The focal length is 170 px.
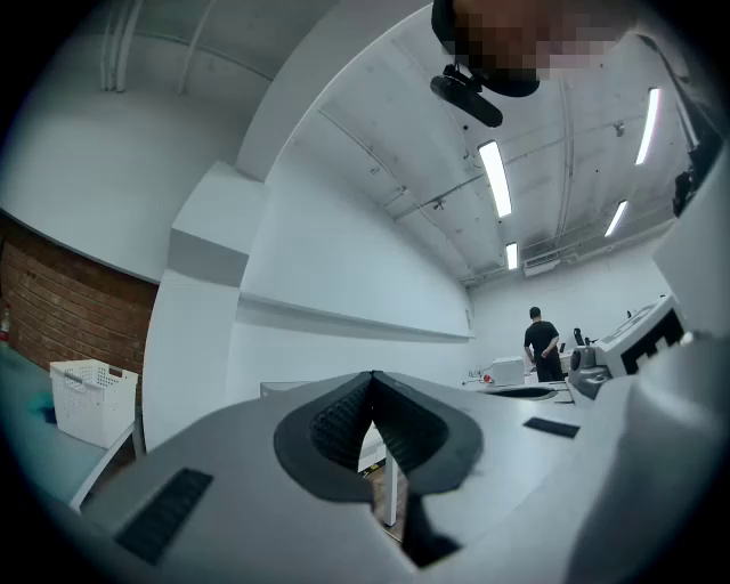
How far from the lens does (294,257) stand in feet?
3.671

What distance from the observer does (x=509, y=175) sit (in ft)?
5.254

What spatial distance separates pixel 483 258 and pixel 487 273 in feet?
2.390

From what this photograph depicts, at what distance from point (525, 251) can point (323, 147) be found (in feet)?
14.266

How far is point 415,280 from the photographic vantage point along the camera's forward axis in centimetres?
238.4

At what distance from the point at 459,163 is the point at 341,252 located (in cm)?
176.9

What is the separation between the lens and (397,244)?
2284 millimetres

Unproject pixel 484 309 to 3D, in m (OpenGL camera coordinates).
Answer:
(3.259, -0.525, -4.270)

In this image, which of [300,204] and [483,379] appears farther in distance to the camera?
[483,379]

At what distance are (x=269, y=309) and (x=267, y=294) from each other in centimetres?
17.9

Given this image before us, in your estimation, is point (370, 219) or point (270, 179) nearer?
point (270, 179)

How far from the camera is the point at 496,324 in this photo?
3.881 meters

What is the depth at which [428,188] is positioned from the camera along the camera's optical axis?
78.13 inches

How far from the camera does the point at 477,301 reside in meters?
4.483

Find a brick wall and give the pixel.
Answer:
(69,307)

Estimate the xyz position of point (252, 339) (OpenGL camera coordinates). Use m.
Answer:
(-0.705, -0.297, -0.921)

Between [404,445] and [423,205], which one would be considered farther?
[423,205]

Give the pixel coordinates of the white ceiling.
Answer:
[375, 91]

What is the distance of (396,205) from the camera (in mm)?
2232
